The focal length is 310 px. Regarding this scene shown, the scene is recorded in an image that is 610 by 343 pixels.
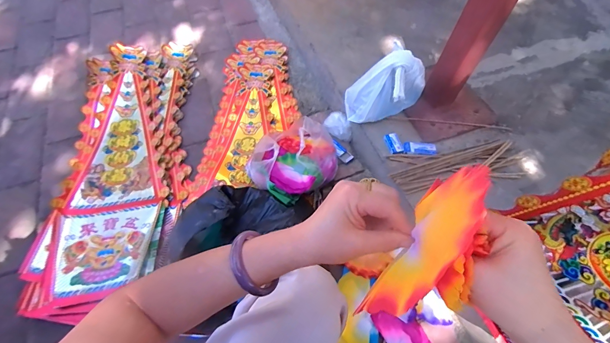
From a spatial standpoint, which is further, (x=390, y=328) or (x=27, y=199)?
(x=27, y=199)

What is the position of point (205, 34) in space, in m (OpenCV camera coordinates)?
(-0.434, -0.596, 1.361)

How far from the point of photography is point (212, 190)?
0.75 m

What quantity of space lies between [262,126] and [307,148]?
10.64 inches

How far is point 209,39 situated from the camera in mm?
1335

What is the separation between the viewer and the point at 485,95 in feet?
3.52

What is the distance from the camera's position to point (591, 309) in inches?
17.57

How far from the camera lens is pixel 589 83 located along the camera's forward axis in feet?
3.66

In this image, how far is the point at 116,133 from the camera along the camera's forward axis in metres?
1.07

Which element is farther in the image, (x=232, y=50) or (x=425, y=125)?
(x=232, y=50)

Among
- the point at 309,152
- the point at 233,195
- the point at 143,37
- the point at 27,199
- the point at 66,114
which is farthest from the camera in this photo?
the point at 143,37

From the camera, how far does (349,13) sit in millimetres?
1312

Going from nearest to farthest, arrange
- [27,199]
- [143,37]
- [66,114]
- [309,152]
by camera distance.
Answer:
1. [309,152]
2. [27,199]
3. [66,114]
4. [143,37]

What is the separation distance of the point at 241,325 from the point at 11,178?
98.6 centimetres

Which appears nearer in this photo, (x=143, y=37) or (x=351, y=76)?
(x=351, y=76)

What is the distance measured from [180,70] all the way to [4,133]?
2.086ft

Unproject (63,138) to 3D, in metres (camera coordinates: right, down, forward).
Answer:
(-0.870, -0.120, 1.125)

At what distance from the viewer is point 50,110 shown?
1.12 meters

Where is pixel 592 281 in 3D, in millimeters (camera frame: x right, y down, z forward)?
(403, 155, 440)

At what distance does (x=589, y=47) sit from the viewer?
3.981 feet

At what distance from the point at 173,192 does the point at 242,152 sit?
0.25 m

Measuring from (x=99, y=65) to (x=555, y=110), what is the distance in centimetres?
166.8

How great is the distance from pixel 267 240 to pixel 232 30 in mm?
1284
